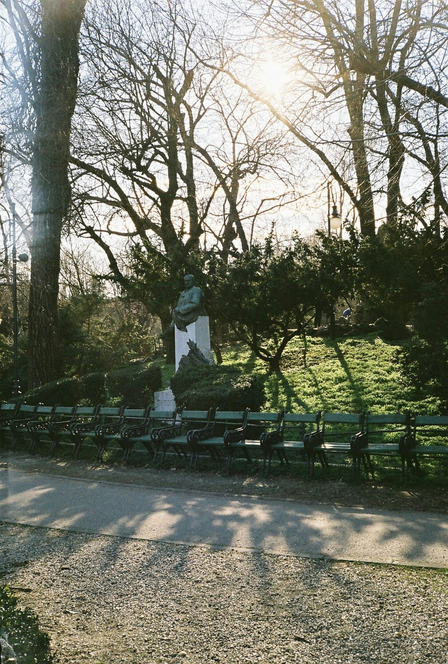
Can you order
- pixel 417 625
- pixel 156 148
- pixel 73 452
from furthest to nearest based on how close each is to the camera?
1. pixel 156 148
2. pixel 73 452
3. pixel 417 625

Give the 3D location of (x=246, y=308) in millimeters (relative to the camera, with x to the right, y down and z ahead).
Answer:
(630, -656, 17984)

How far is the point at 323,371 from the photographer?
18.6 meters

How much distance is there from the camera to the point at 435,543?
5773 mm

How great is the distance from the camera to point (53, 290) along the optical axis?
17.8m

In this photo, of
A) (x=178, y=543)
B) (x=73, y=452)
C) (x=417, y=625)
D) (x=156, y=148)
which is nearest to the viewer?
(x=417, y=625)

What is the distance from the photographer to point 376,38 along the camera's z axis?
8578 mm

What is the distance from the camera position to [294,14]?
8.45 metres

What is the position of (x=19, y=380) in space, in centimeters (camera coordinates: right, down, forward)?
(-604, 144, 1869)

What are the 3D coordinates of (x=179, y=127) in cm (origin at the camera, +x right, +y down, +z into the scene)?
(-157, -726, 2252)

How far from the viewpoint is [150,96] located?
22234mm

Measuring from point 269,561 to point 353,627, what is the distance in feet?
4.85

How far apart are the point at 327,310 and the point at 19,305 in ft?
36.8

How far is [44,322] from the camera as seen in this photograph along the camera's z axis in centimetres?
1747

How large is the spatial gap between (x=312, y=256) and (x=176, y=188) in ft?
28.9

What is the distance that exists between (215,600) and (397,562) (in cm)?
165

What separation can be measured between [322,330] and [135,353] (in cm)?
771

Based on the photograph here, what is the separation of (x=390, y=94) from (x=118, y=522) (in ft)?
24.3

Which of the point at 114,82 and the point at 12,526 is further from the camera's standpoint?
the point at 114,82

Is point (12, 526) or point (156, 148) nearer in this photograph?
point (12, 526)

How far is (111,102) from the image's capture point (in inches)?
803

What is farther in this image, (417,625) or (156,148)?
(156,148)

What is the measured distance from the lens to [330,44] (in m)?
8.52
